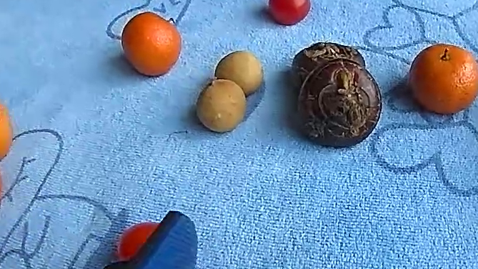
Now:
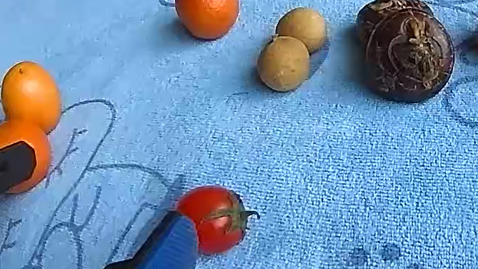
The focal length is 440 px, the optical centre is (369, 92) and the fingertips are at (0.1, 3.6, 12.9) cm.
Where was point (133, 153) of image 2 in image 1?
[79, 185]
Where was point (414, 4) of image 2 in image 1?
[346, 53]
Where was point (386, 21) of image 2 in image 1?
[319, 69]
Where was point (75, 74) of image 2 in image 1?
[24, 101]
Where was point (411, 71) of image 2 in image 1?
[340, 119]
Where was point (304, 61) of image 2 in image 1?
[240, 105]
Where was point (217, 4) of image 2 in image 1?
[161, 43]
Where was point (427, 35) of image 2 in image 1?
[356, 85]
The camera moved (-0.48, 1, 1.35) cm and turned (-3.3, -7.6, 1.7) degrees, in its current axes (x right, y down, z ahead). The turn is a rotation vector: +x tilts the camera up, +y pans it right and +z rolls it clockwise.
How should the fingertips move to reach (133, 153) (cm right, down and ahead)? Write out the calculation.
Same point in image 1: (79, 185)
Lens distortion: too large to triangulate
Depth ≈ 19.0 cm
Right of the camera ≈ -11.5 cm
Down from the camera ≈ 3.0 cm
Offset = (right, down, depth) − fingertips = (-11.5, 3.0, 19.0) − (0.1, 3.6, 12.9) = (-11.6, -0.6, 6.1) cm
Between the fingers? no
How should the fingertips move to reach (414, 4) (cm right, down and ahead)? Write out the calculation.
Same point in image 1: (346, 53)
Lens distortion: small
Without the rotation = (346, 53) rotated by (3.3, 7.6, -1.7) degrees = (403, 27)
Disparity in y = 27 − 4 = 23 px
Pixels from centre = 27 − 92 = -65 px
Depth = (focal length × move down − pixels from centre × move ahead) / disparity = (440 × 1 − (-65) × 1.35) / 23 = (440 − (-87.75)) / 23 = 527.75 / 23 = 22.9 cm
Right of the camera = (x − centre x) × depth / focal length = (414 − 369) × 22.9 / 440 = 2.3 cm
Down from the camera = (y − centre y) × depth / focal length = (4 − 92) × 22.9 / 440 = -4.6 cm
Offset = (right, down, depth) − fingertips = (2.3, -4.6, 22.9) − (0.1, 3.6, 12.9) = (2.2, -8.2, 10.0) cm
Between the fingers? no
